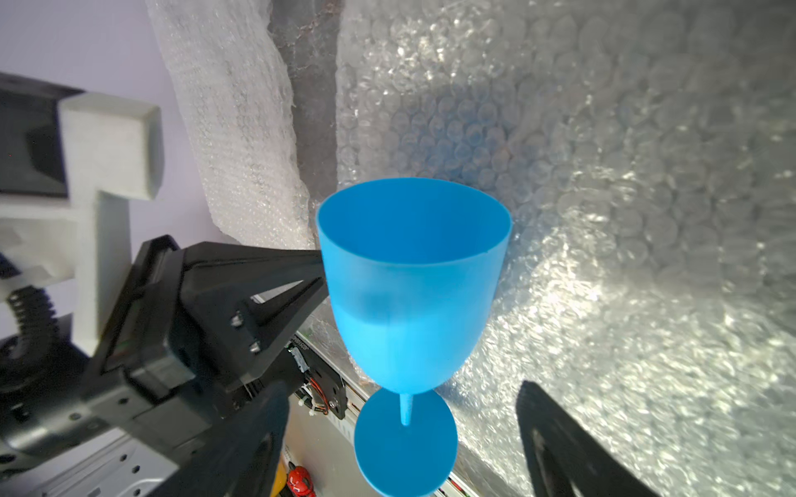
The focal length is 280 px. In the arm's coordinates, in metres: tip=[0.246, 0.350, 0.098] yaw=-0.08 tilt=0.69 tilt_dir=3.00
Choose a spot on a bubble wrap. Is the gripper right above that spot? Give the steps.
Bubble wrap: pixel (615, 112)
Going straight down, the gripper lands at: (448, 347)
Gap right in the picture ≈ 0.030 m
Gap up in the picture ≈ 0.084 m
Picture right, in the arm's axes = (cos(yaw), sin(yaw)) = (cos(-0.08), sin(-0.08)) = (0.997, -0.080)
Picture up, in the arm's axes = (-sin(yaw), cos(yaw)) = (0.080, 0.997)
Move = gap right * picture right + gap up * picture up = 0.030 * (0.997, -0.080) + 0.084 * (0.080, 0.997) = (0.037, 0.081) m
Target = tip + move = (0.246, 0.350) + (0.037, 0.081) = (0.283, 0.431) m
Distance to move = sqrt(0.037^2 + 0.081^2) = 0.089 m
Lined up (within 0.02 m)? 0.089 >= 0.02, so no
